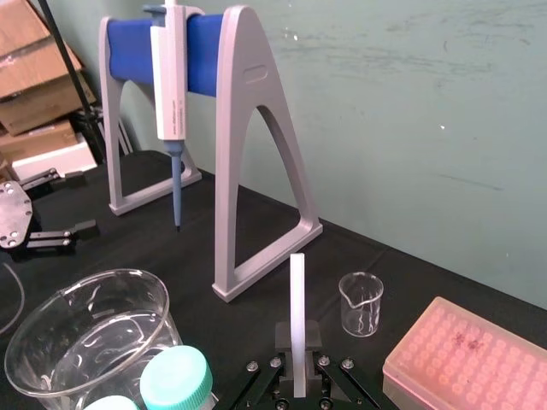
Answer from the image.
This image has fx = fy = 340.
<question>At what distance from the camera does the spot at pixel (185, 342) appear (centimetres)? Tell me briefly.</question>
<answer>From where the picture was taken, the spot at pixel (185, 342) is about 33.2 centimetres away.</answer>
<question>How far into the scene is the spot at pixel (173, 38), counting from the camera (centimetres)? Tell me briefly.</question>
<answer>Seen from the camera, the spot at pixel (173, 38) lies at a depth of 30.3 centimetres.</answer>
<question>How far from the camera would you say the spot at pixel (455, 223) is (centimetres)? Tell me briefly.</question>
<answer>In this image, the depth of the spot at pixel (455, 223) is roughly 63.5 centimetres.</answer>
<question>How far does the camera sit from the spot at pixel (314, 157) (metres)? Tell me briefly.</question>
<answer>From where the picture was taken, the spot at pixel (314, 157) is about 0.811 metres away.</answer>
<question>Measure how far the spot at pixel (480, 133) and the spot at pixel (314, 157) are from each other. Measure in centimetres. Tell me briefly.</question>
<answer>Going straight from the spot at pixel (480, 133) to the spot at pixel (314, 157) covers 36.6 centimetres.</answer>
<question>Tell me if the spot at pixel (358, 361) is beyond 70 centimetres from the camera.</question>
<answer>no</answer>
